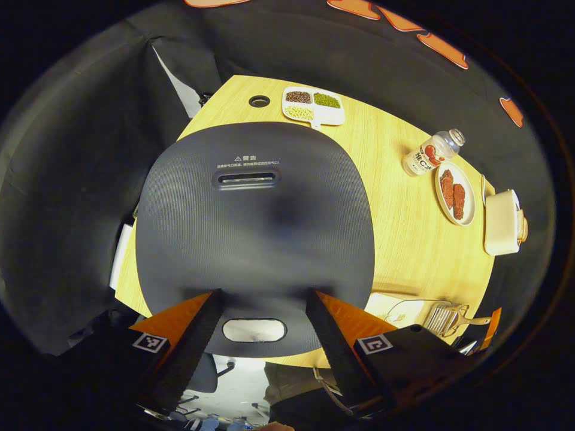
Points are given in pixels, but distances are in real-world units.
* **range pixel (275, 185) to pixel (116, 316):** 35 inches
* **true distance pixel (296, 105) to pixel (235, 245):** 18 inches
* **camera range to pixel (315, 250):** 6 inches
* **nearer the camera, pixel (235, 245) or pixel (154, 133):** Pixel (235, 245)
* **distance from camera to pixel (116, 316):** 17 inches
